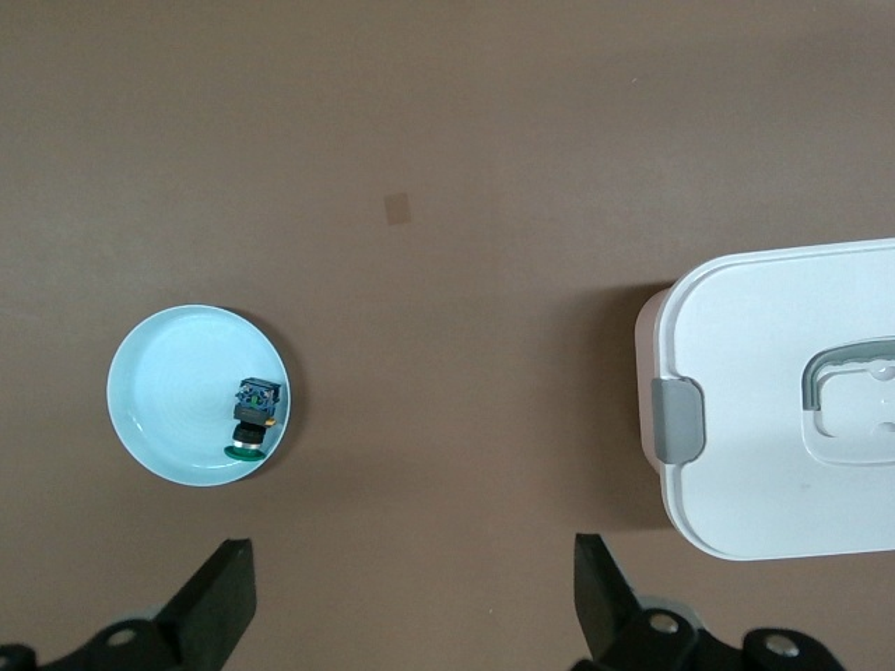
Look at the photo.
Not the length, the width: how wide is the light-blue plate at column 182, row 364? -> That'd be about 7.2 inches.
